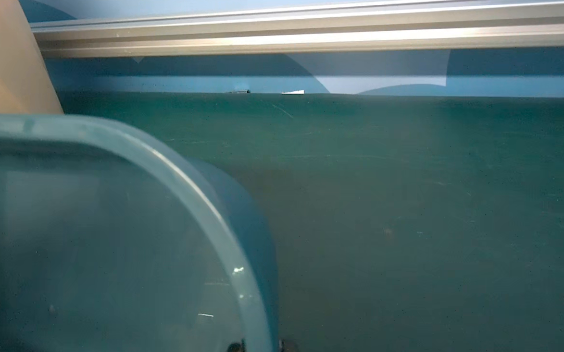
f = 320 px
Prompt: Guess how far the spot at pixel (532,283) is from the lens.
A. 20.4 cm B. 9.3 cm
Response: A. 20.4 cm

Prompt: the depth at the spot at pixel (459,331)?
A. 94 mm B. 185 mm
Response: B. 185 mm

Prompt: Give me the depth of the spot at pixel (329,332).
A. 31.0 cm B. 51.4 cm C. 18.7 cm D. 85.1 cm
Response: C. 18.7 cm

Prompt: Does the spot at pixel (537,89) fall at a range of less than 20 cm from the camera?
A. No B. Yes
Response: A. No

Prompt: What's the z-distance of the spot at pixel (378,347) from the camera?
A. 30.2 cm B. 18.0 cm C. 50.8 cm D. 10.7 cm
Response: B. 18.0 cm

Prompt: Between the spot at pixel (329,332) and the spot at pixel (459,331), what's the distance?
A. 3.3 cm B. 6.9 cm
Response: B. 6.9 cm

